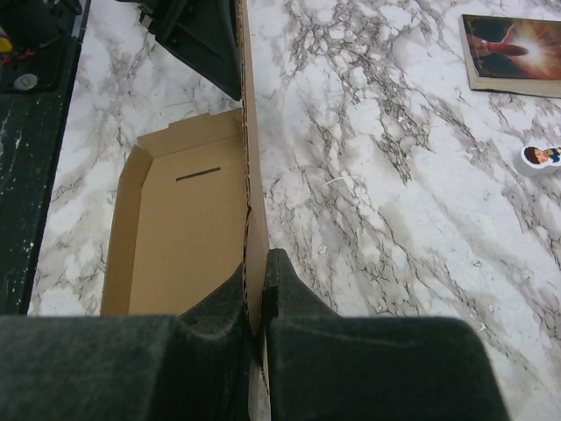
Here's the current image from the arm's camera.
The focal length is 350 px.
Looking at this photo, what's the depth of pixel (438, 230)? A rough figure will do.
34 cm
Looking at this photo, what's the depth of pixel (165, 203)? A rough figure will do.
35 cm
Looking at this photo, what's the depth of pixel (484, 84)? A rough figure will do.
42 cm
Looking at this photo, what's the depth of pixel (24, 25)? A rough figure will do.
44 cm
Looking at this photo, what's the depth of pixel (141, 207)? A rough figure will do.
35 cm
